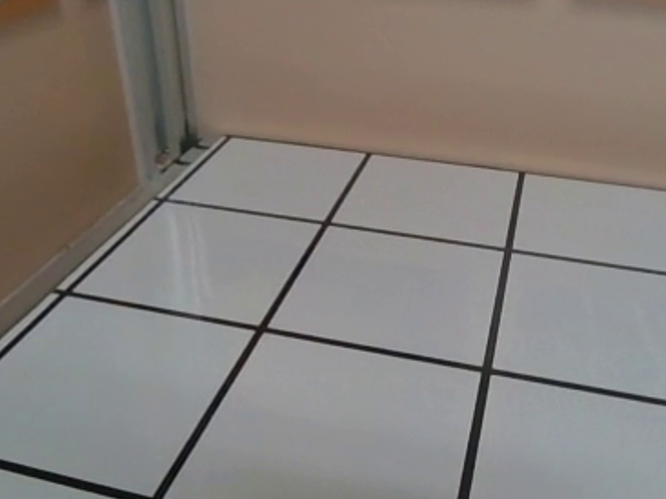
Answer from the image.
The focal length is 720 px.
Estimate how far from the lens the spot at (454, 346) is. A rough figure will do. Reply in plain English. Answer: The distance between the lens and the spot at (454, 346) is 309 millimetres.
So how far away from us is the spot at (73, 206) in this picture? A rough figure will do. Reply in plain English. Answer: The camera is separated from the spot at (73, 206) by 451 millimetres.
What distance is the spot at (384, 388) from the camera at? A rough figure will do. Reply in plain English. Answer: The estimated depth of the spot at (384, 388) from the camera is 286 millimetres.
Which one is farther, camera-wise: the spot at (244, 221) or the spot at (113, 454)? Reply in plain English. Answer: Checking the spot at (244, 221) against the spot at (113, 454), the farther from the camera turns out to be the spot at (244, 221).
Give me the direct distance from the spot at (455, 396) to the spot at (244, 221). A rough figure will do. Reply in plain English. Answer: Straight-line distance, the spot at (455, 396) to the spot at (244, 221): 173 millimetres.
